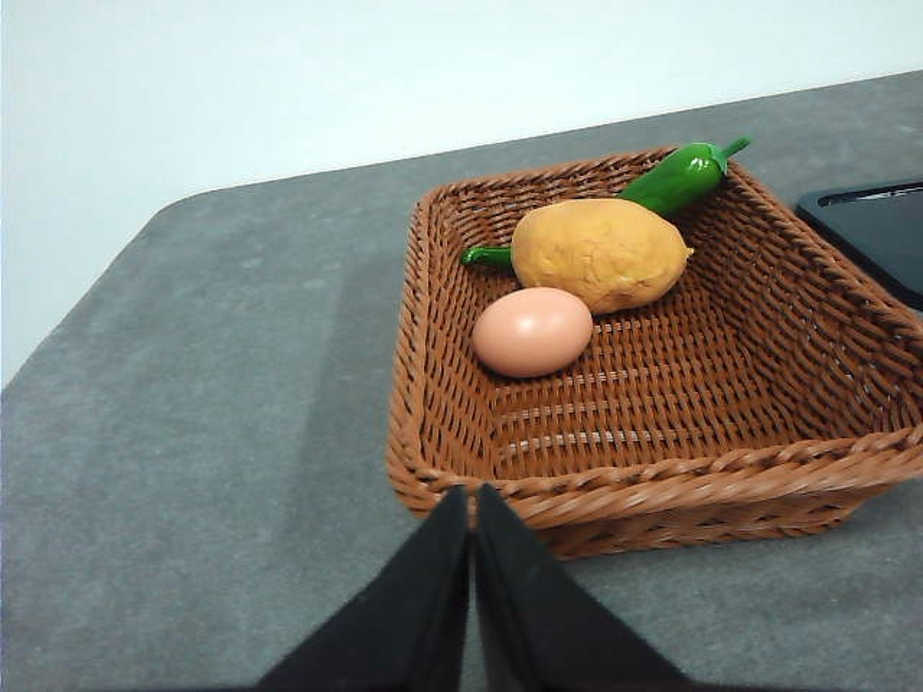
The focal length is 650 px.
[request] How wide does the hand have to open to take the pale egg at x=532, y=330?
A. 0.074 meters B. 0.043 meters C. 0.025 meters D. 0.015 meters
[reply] B.
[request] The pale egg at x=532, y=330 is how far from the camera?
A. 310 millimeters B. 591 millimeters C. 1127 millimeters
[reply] A.
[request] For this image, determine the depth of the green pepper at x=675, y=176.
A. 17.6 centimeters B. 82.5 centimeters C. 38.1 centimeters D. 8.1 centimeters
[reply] C.
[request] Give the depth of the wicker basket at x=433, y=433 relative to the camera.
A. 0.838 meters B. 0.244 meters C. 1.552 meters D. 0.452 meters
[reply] B.
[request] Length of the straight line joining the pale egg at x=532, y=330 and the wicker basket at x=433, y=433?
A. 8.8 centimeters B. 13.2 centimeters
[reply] A.
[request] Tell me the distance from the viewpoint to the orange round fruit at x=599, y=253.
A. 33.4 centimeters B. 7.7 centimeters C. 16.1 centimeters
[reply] A.
